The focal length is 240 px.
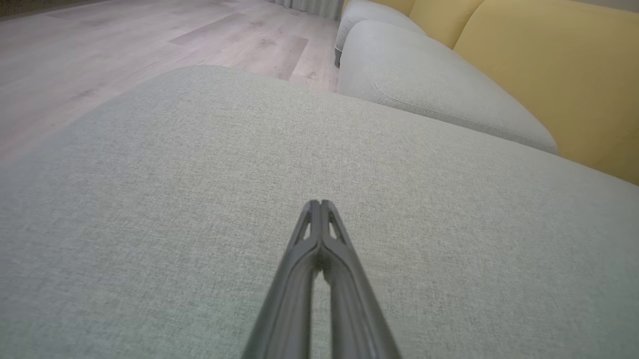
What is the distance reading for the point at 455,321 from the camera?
160 mm

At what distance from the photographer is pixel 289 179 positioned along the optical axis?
214mm

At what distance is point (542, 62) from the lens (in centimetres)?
77.5

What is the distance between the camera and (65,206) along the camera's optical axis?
15.9cm

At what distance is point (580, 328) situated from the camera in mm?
174

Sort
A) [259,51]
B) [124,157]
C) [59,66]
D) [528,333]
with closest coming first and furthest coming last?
[528,333] → [124,157] → [59,66] → [259,51]

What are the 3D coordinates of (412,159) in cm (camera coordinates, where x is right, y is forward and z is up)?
(10.6, 27.7, 3.5)

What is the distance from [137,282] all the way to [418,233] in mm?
199

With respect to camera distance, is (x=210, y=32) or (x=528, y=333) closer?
(x=528, y=333)

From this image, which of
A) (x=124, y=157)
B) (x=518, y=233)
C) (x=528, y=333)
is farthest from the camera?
(x=518, y=233)

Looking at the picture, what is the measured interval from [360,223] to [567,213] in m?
0.27

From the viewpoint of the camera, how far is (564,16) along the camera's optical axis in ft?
2.43

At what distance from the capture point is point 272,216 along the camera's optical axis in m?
0.18

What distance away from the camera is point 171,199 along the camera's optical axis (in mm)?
178

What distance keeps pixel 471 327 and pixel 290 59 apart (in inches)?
68.40

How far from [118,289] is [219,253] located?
0.185 ft

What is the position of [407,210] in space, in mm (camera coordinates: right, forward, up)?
(79, 217, -18)

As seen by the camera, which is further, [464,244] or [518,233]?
[518,233]

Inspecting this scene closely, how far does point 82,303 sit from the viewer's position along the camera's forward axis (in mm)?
123

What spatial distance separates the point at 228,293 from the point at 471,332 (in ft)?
0.52

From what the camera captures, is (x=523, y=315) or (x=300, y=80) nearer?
(x=523, y=315)

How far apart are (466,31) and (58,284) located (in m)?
1.75

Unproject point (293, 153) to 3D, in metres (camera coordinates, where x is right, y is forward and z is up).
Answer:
(-0.025, 0.241, 0.036)
